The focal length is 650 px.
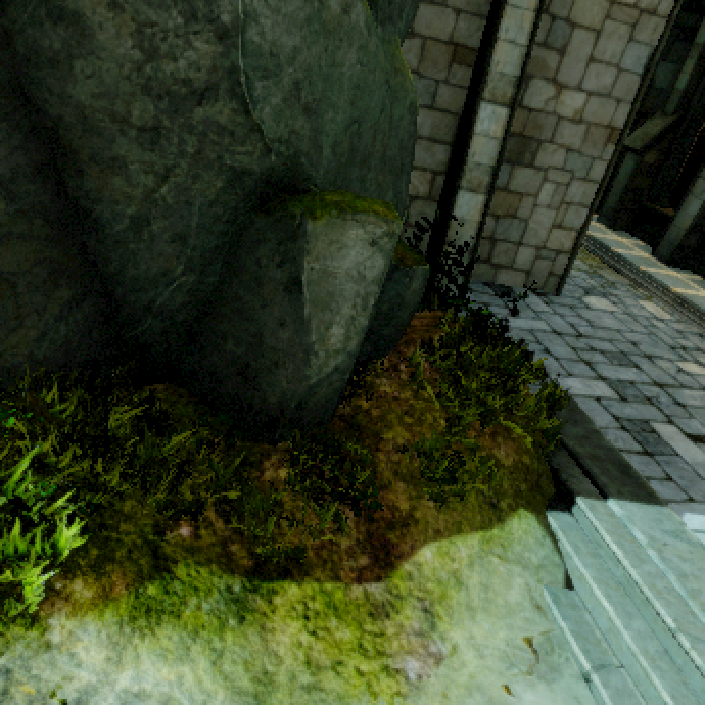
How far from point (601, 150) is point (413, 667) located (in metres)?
9.03

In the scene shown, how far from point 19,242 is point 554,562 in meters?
5.34

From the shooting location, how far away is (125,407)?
548cm

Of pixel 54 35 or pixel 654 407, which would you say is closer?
pixel 54 35

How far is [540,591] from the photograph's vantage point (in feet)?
18.9

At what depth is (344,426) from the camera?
20.2ft

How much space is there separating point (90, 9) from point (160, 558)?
3962 mm

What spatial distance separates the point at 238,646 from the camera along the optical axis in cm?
450

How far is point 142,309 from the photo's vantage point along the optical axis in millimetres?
5981

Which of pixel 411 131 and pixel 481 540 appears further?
pixel 411 131

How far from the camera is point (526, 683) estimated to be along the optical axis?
501 centimetres

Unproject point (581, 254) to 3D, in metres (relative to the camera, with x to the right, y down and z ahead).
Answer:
(5.29, -2.24, 15.17)

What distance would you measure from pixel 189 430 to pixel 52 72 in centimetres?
308

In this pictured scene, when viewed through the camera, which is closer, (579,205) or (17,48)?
(17,48)

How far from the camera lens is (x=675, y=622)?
5107mm

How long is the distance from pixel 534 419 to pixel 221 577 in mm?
3998

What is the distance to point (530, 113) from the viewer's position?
33.8 ft

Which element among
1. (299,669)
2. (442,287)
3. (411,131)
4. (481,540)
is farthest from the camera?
(442,287)

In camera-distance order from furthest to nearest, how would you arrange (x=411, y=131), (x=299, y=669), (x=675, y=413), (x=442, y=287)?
(x=442, y=287)
(x=675, y=413)
(x=411, y=131)
(x=299, y=669)

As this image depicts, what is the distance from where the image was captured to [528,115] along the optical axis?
10.3 m

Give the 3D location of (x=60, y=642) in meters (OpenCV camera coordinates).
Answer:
(-1.79, 1.79, 3.96)

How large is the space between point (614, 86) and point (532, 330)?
406 centimetres

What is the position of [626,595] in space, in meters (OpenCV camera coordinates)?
(2.37, 2.11, 5.57)
